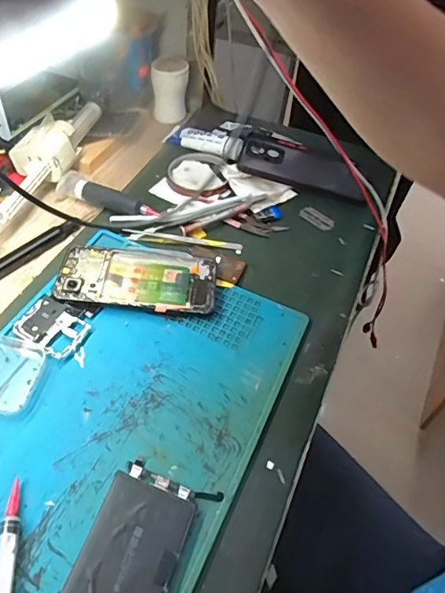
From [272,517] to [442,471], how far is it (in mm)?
1046

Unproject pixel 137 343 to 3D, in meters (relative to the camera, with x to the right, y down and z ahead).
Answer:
(-0.081, 0.041, 0.438)

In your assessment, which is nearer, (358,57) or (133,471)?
(358,57)

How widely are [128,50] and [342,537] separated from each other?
0.69 meters

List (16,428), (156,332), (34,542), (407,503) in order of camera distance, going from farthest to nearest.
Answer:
(407,503)
(156,332)
(16,428)
(34,542)

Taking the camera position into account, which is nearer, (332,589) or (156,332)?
(156,332)

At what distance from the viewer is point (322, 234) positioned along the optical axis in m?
0.56

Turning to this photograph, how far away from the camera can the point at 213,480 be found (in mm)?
373

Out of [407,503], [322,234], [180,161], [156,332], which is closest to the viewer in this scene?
[156,332]

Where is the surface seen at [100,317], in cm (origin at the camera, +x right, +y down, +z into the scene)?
(-11.9, 1.7, 45.0)

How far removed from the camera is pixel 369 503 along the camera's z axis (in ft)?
2.15

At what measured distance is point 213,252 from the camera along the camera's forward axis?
52.0 cm

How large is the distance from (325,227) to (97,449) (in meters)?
0.35

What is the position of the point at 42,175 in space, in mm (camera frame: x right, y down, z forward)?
(-218, -148, 532)

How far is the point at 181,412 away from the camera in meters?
0.40

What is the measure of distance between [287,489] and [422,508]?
1.02m

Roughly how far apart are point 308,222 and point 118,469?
34.9cm

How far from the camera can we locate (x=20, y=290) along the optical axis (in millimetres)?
469

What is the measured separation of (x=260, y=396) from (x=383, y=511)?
33.7 cm

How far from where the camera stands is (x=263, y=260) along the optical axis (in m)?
0.52

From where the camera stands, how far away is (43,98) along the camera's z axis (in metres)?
0.72

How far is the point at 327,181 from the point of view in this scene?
597 mm
